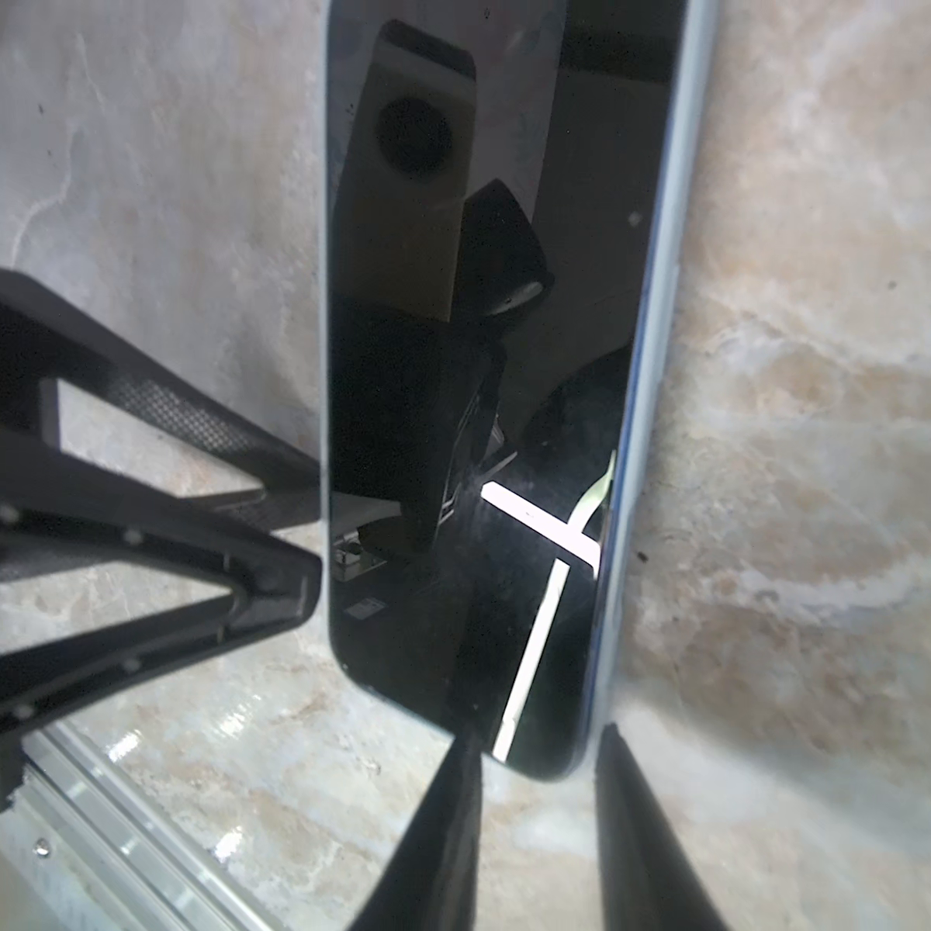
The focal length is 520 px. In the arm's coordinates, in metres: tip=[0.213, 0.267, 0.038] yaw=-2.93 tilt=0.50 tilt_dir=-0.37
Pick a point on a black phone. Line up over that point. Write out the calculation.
Black phone: pixel (512, 118)
Spot straight below the gripper: (569, 702)
Error right in the image: about -0.010 m
Error up in the image: about 0.105 m
Image right, in the arm's axes = (cos(yaw), sin(yaw)) = (cos(-2.93), sin(-2.93)) = (-0.978, -0.210)
Image up, in the arm's axes = (-sin(yaw), cos(yaw)) = (0.210, -0.978)
Move = error right * image right + error up * image up = -0.010 * (-0.978, -0.210) + 0.105 * (0.210, -0.978) = (0.032, -0.101) m
Target = tip + move = (0.213, 0.267) + (0.032, -0.101) = (0.245, 0.166) m
Length of the move = sqrt(0.032^2 + (-0.101)^2) = 0.106 m
Lined up already (within 0.02 m)? 0.106 >= 0.02, so no
